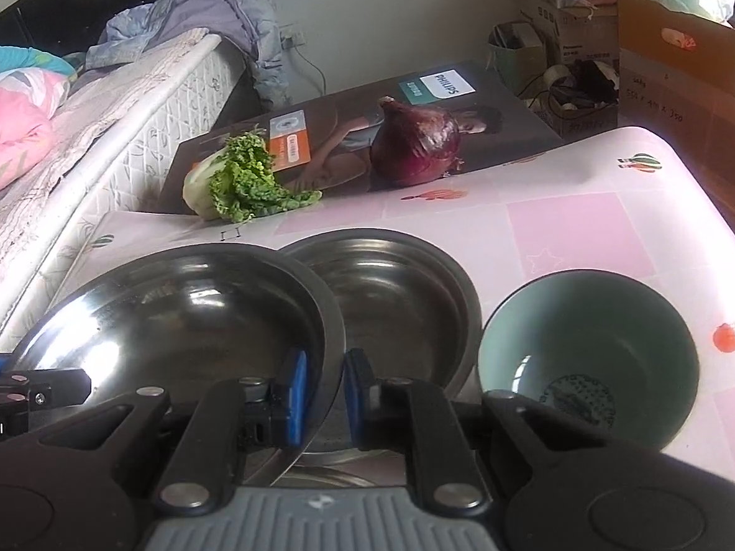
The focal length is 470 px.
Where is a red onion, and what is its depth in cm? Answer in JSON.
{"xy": [415, 145], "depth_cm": 45.1}
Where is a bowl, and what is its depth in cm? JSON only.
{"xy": [592, 343], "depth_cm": 22.3}
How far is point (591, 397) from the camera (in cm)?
21.9
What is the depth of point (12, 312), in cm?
50.0
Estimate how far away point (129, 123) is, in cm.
79.8
